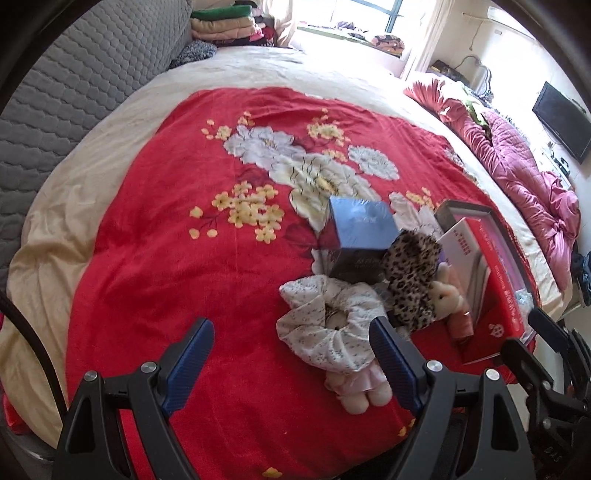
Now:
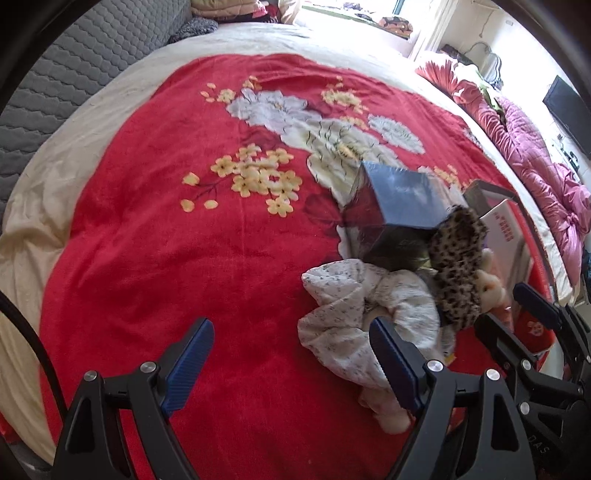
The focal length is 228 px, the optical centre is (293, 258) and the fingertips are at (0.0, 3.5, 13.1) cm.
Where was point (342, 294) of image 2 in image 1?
[307, 300]
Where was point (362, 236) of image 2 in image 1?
[329, 257]
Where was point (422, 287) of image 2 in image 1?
[373, 295]
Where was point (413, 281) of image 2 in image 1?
[365, 291]
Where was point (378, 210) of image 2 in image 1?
[336, 236]
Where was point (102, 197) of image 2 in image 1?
[122, 222]
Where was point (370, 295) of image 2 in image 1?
[332, 302]
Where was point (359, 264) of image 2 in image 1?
[323, 278]
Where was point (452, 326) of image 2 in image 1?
[405, 327]
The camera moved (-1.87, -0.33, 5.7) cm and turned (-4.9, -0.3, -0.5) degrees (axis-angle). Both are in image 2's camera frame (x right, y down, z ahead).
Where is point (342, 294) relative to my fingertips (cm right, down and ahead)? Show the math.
Match in image 1: (307, 300)
Lens distortion: small
Corrected for the turn = (307, 300) rotated by (4.9, 0.3, 0.5) degrees = (308, 280)
Shift in x = 308 − 342 = -34 px
Pixels from centre = 308 − 293 = 15 px
Depth = (focal length × move right − pixels from centre × move ahead) / shift = (228 × (-1.87) − 15 × 5.7) / (-34) = (-426.36 − 85.5) / (-34) = -511.86 / (-34) = 15.1 cm
Right of the camera = (x − centre x) × depth / focal length = (342 − 293) × 15.1 / 228 = 3.2 cm
Down from the camera = (y − centre y) × depth / focal length = (294 − 258) × 15.1 / 228 = 2.4 cm
Offset = (right, down, depth) − fingertips = (3.2, 2.4, 15.1) − (0.0, 3.5, 13.1) = (3.2, -1.1, 2.0) cm
Between the fingers? no
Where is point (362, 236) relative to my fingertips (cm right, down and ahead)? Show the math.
Match in image 1: (329, 257)
Lens distortion: too large to triangulate
Estimated depth ≈ 18.4 cm
Right of the camera ≈ 5.8 cm
Down from the camera ≈ -1.8 cm
Offset = (right, down, depth) − fingertips = (5.8, -1.8, 18.4) − (0.0, 3.5, 13.1) = (5.8, -5.3, 5.3) cm
Between the fingers? no
